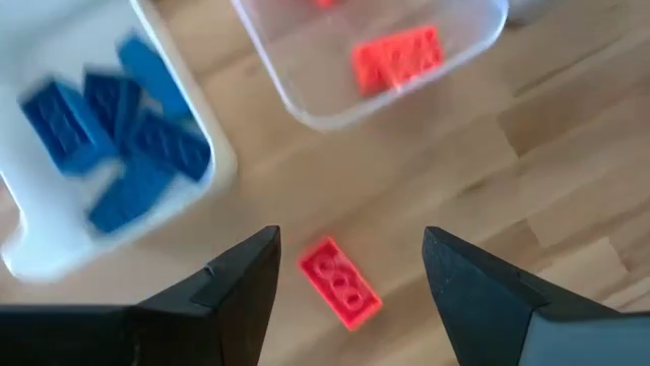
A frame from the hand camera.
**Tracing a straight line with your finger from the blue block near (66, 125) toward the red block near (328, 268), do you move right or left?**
right

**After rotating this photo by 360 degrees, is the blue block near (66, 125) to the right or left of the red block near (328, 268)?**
left

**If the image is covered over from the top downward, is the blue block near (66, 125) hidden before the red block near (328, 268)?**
yes

